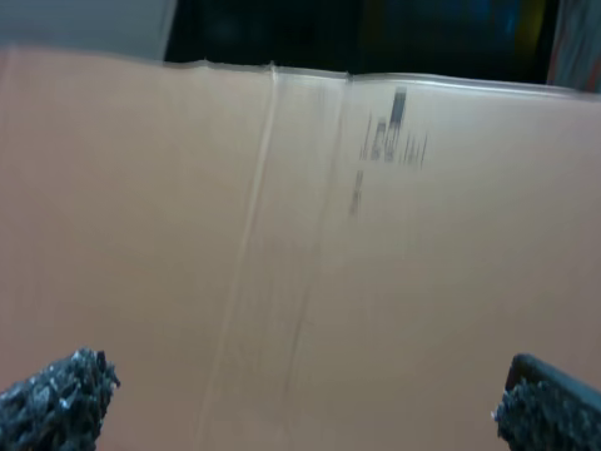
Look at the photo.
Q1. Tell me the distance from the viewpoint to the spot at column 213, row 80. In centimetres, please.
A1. It's about 80.6 centimetres away.

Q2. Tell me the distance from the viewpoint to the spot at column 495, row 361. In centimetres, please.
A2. It's about 62.6 centimetres away.

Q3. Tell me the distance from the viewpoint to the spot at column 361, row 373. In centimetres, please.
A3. It's about 67.4 centimetres away.

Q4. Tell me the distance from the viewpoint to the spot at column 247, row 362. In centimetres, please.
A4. It's about 72.3 centimetres away.

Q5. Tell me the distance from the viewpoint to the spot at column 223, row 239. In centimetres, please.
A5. It's about 76.0 centimetres away.

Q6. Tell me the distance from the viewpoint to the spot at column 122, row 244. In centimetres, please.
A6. It's about 81.0 centimetres away.

